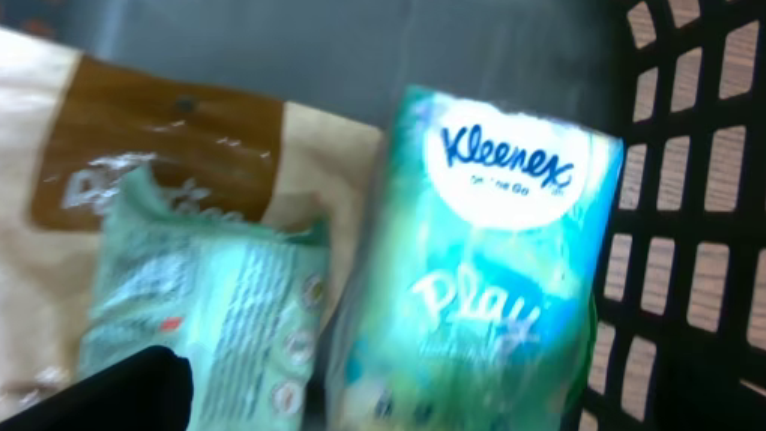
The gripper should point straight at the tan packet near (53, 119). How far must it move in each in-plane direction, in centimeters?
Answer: Along its own axes, the gripper should go toward the tan packet near (53, 119) by 11.1 centimetres left and 3.0 centimetres up.
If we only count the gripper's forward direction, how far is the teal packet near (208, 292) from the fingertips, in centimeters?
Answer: Moving straight along its axis, the tool tip reaches the level of the teal packet near (208, 292) after 5.4 centimetres.
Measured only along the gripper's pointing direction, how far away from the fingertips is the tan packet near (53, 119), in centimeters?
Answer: The approach-axis offset between the TCP and the tan packet near (53, 119) is 7.3 centimetres.
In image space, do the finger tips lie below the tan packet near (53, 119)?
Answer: Yes.
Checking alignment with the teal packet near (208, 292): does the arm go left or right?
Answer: In the photo, the teal packet near (208, 292) is found to the left of the gripper.
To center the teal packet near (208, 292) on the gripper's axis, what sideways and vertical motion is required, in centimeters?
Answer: To center the teal packet near (208, 292) on the tool axis, the gripper moves 6.5 centimetres left and 2.0 centimetres down.
